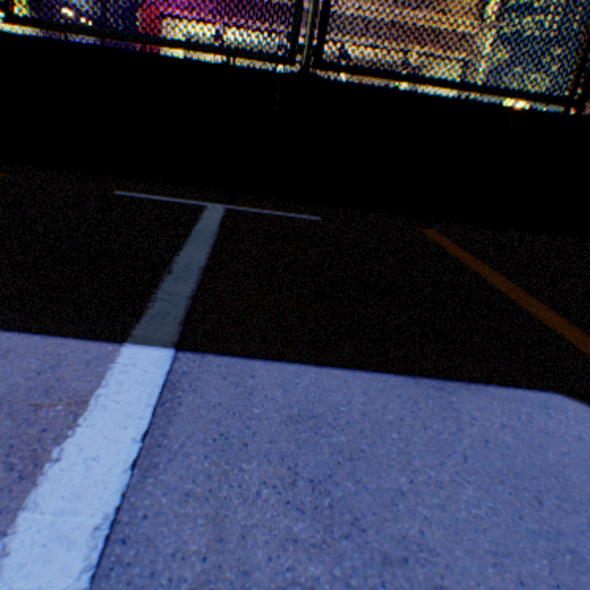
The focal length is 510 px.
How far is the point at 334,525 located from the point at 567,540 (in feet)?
1.38

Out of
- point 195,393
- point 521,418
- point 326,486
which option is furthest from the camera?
point 521,418

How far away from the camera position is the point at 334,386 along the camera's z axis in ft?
4.28

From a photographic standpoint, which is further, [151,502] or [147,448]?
[147,448]

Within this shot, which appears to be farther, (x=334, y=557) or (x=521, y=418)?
(x=521, y=418)

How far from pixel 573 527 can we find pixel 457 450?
250mm

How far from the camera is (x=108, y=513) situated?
0.79 meters

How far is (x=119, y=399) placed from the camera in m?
1.10

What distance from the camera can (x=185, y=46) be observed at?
4.15 metres

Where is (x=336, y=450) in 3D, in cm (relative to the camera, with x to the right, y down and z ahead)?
(8, 32, 105)

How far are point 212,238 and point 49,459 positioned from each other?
1801mm

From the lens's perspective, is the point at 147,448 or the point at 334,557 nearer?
the point at 334,557

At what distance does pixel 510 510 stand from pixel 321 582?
0.43 m

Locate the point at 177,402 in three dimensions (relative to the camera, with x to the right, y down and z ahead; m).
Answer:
(-0.27, 0.24, 1.12)

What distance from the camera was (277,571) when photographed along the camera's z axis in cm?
74

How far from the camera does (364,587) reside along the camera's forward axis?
74 cm

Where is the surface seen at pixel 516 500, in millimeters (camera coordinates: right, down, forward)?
(426, 399, 991)

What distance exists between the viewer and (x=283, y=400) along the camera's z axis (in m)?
1.20

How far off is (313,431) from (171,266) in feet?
3.82

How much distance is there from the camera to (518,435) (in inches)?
48.0

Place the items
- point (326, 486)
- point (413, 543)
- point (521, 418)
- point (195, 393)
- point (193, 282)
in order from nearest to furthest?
point (413, 543) < point (326, 486) < point (195, 393) < point (521, 418) < point (193, 282)

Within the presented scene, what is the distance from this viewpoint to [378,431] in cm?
114

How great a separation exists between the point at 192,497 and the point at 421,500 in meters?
0.42
